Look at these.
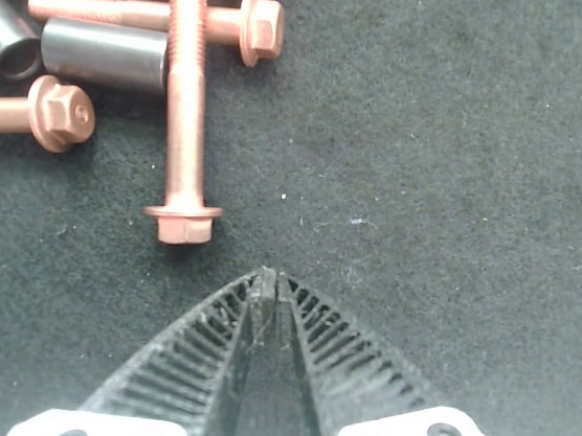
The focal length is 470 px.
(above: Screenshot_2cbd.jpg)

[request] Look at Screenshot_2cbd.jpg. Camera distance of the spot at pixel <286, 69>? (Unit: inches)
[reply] Approx. 6.6 inches
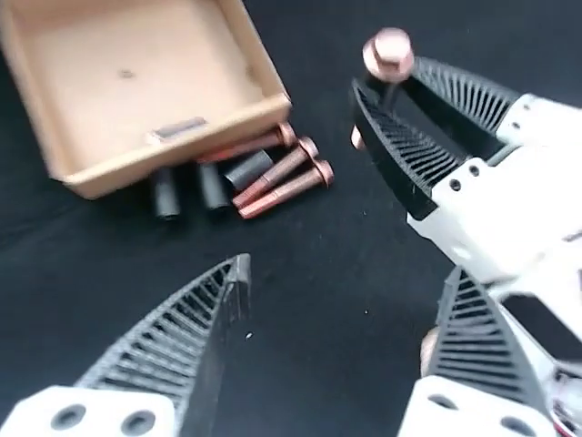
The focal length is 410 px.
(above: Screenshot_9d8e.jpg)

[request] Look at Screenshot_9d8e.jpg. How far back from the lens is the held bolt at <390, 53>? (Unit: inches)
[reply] Approx. 6.6 inches
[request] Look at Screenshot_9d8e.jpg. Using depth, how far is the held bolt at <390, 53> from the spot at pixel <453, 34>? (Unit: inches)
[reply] Approx. 10.4 inches
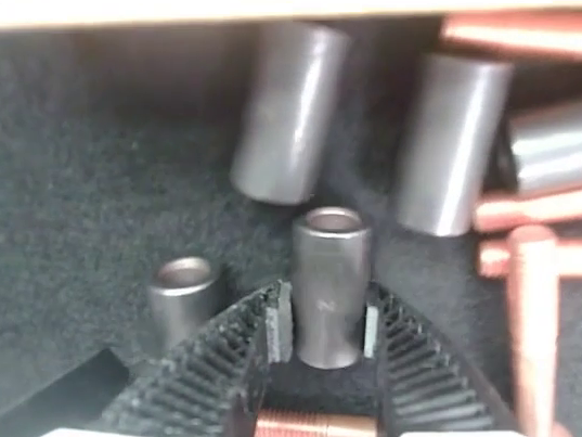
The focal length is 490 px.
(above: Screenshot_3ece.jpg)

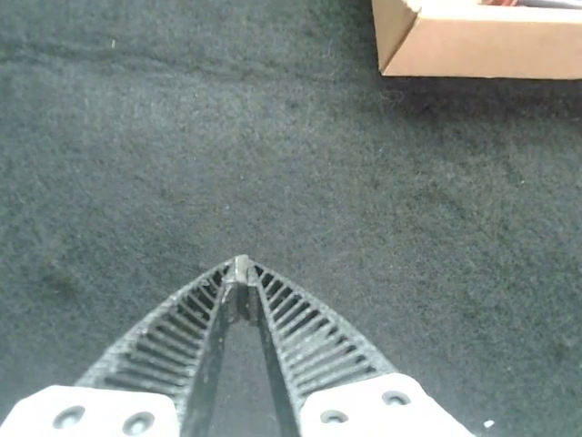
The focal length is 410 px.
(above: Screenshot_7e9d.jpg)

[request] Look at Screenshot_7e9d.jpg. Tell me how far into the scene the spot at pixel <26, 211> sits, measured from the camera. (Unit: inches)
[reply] Approx. 5.9 inches
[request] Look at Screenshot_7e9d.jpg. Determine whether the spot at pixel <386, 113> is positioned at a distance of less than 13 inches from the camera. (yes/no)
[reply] Yes
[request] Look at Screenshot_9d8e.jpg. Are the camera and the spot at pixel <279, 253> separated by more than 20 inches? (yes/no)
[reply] No
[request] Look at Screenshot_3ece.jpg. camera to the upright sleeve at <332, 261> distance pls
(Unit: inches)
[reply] Approx. 4.3 inches
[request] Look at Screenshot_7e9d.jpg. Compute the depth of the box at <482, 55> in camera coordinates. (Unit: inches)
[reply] Approx. 6.3 inches
